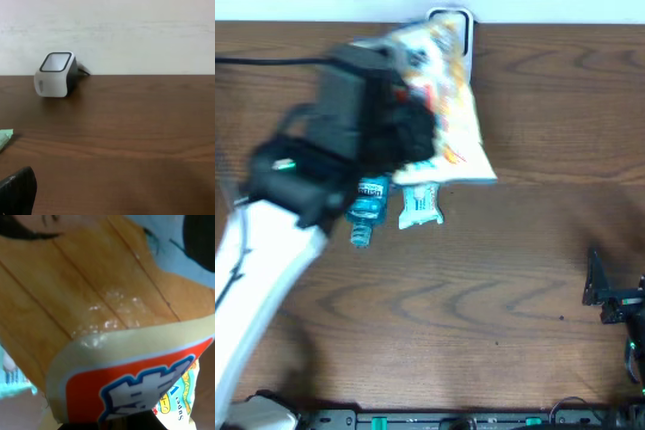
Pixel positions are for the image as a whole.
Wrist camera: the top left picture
Q1. For a two-finger grasp, how wide is the scanner at [56, 74], in metres?
A1. The true width of the scanner at [56, 74] is 0.135 m.

